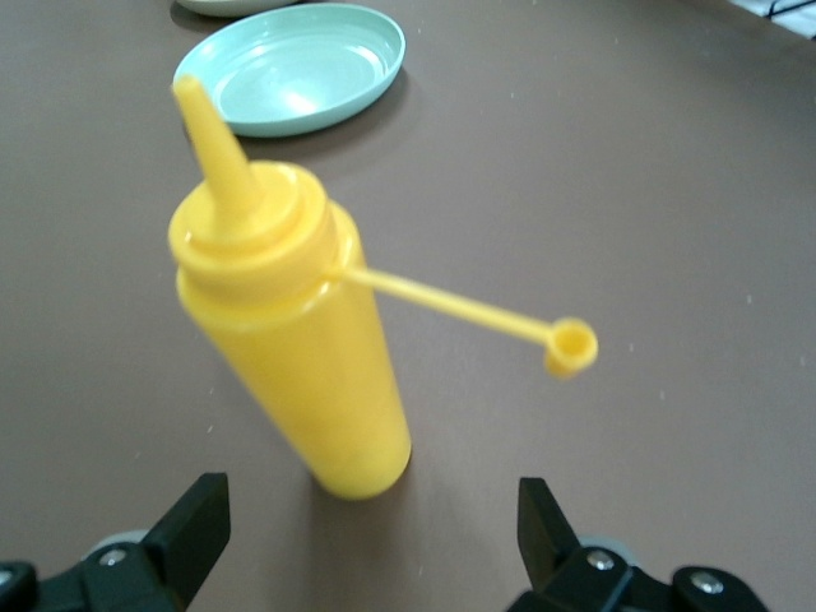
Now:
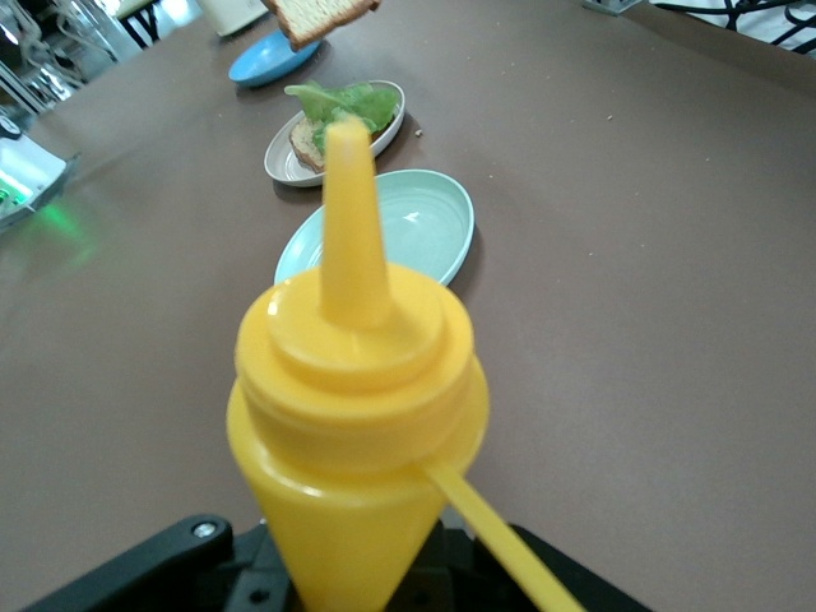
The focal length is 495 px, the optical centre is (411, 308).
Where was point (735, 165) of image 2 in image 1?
[639, 46]
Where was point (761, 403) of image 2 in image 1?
[651, 203]
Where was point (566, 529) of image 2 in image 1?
[480, 290]
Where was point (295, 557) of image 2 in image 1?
on the gripper
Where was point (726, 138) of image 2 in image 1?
[633, 27]
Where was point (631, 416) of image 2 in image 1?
[543, 210]
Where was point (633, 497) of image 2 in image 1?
[542, 266]
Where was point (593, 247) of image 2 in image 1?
[515, 91]
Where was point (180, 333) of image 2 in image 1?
[38, 133]
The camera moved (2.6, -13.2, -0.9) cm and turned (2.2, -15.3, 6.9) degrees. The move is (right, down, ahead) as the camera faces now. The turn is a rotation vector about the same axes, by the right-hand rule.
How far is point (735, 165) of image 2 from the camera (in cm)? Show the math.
In image 1: (639, 46)
Lens distortion: small
Corrected for the turn = (639, 46) rotated by (-2.2, 15.3, -6.9) degrees = (778, -10)
Parallax in y = -10 - 165 = -175 px
Pixels from centre = -10 - 308 = -318 px
Depth = (focal length * move down - pixels from centre * move ahead) / parallax = (495 * (-13.2) - (-318) * (-0.9)) / (-175) = (-6534 - 286.2) / (-175) = -6820.2 / (-175) = 39.0 cm
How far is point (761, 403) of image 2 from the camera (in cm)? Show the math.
In image 1: (651, 203)
Lens distortion: small
Corrected for the turn = (651, 203) rotated by (-2.2, 15.3, -6.9) degrees = (822, 163)
Parallax in y = 163 - 403 = -240 px
Pixels from centre = 163 - 308 = -145 px
Depth = (focal length * move down - pixels from centre * move ahead) / parallax = (495 * (-13.2) - (-145) * (-0.9)) / (-240) = (-6534 - 130.5) / (-240) = -6664.5 / (-240) = 27.8 cm
